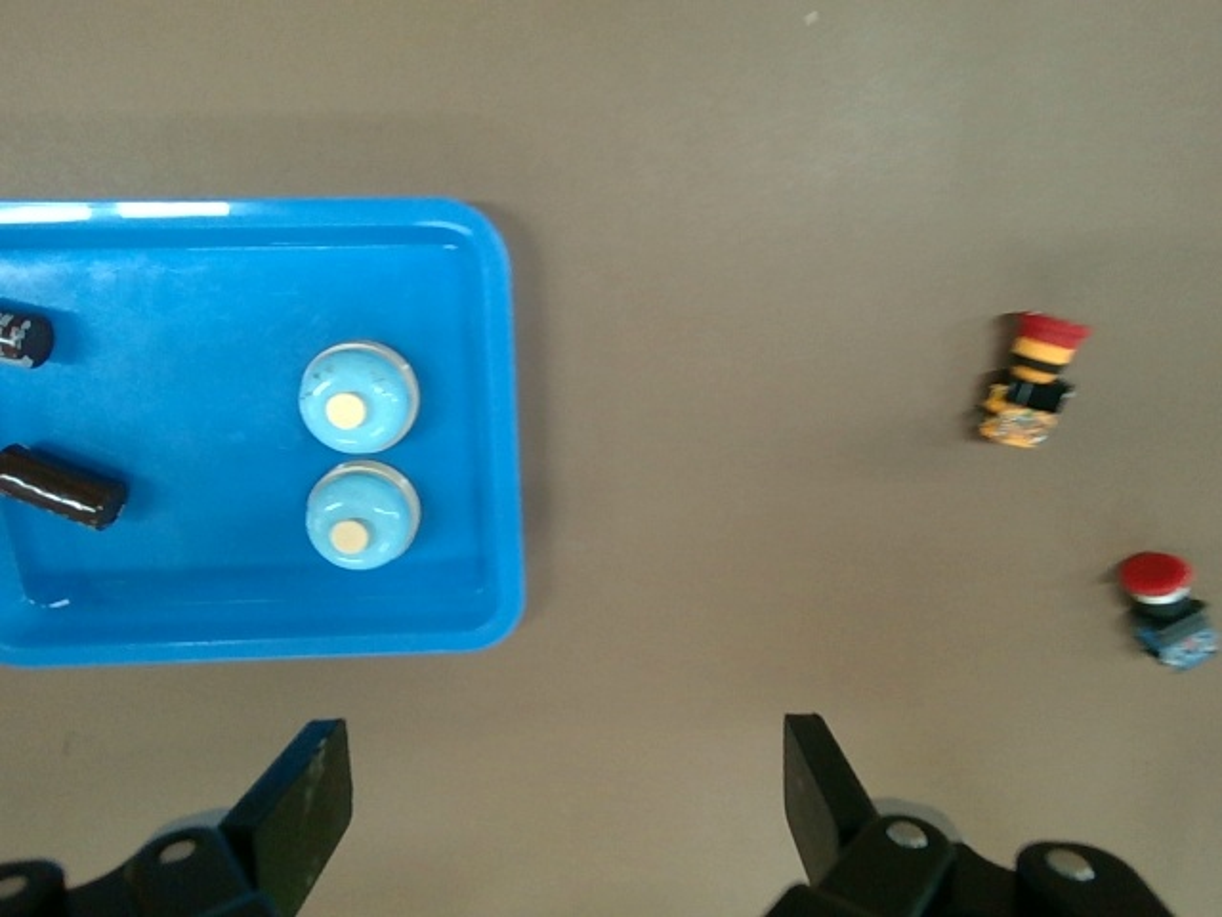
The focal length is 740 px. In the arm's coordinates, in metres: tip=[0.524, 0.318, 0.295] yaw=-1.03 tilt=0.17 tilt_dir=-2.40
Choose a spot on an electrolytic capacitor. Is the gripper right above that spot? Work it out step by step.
Electrolytic capacitor: pixel (35, 478)
Spot straight below the gripper: (575, 423)
Offset right in the picture ≈ -0.300 m
Offset up in the picture ≈ -0.017 m
Picture right, in the arm's axes = (cos(yaw), sin(yaw)) = (cos(-1.03), sin(-1.03)) = (0.515, -0.857)
Picture up, in the arm's axes = (-sin(yaw), cos(yaw)) = (0.857, 0.515)
Move = offset right × picture right + offset up × picture up = -0.300 × (0.515, -0.857) + (-0.017) × (0.857, 0.515) = (-0.169, 0.248) m
Target = tip + move = (0.524, 0.318) + (-0.169, 0.248) = (0.355, 0.566) m
Length of the move = √((-0.169)² + 0.248²) = 0.300 m
Lined up (within 0.02 m)? 0.300 ≥ 0.02, so no
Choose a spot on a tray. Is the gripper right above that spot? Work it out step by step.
Tray: pixel (193, 310)
Spot straight below the gripper: (575, 423)
Offset right in the picture ≈ -0.213 m
Offset up in the picture ≈ 0.071 m
Picture right, in the arm's axes = (cos(yaw), sin(yaw)) = (cos(-1.03), sin(-1.03)) = (0.515, -0.857)
Picture up, in the arm's axes = (-sin(yaw), cos(yaw)) = (0.857, 0.515)
Move = offset right × picture right + offset up × picture up = -0.213 × (0.515, -0.857) + 0.071 × (0.857, 0.515) = (-0.049, 0.219) m
Target = tip + move = (0.524, 0.318) + (-0.049, 0.219) = (0.475, 0.537) m
Length of the move = √((-0.049)² + 0.219²) = 0.224 m
Lined up (within 0.02 m)? 0.224 ≥ 0.02, so no
